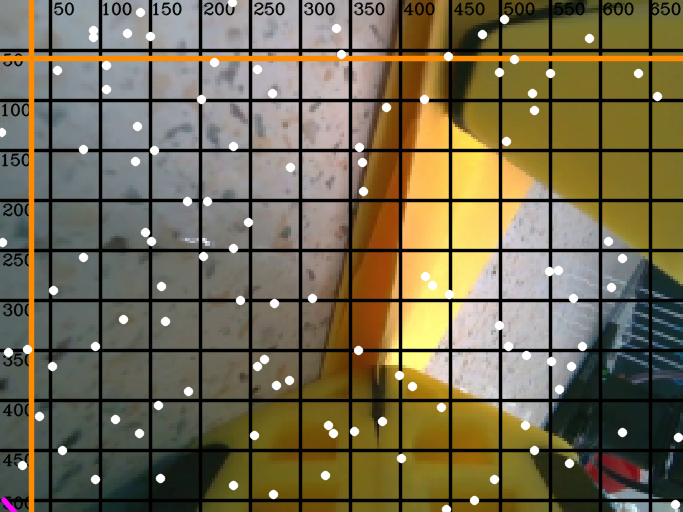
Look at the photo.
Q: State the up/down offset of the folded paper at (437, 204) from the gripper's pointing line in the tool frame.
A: Up 0.032 m
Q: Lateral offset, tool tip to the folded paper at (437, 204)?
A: Right 0.011 m
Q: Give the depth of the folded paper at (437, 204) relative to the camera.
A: Approx. 0.093 m
